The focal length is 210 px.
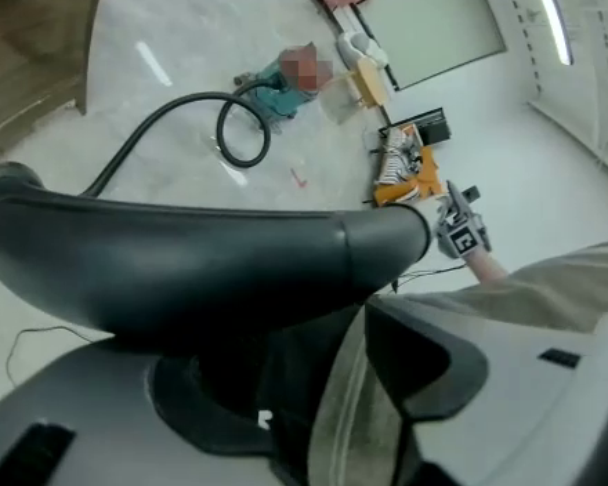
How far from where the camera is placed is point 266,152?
101.7cm

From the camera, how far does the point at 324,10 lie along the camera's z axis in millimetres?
2180

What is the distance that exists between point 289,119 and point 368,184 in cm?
123.5

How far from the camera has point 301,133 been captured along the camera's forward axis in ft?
4.596

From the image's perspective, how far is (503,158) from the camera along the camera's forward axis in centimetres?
189.2

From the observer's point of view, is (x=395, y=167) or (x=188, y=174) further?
(x=395, y=167)

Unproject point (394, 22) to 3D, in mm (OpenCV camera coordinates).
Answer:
(1481, -3530, 2064)

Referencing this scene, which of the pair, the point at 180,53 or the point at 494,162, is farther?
the point at 494,162

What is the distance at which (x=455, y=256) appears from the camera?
359mm

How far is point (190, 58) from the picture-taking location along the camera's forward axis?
75.4 cm

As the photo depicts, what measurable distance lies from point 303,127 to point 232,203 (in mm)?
894

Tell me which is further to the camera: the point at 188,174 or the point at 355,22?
the point at 355,22

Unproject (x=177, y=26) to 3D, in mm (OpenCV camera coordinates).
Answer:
(-725, -1129, 667)

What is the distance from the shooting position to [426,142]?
9.292ft

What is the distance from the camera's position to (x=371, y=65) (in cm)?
168.2

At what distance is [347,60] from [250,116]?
95.48 inches

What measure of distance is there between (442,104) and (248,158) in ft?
12.394
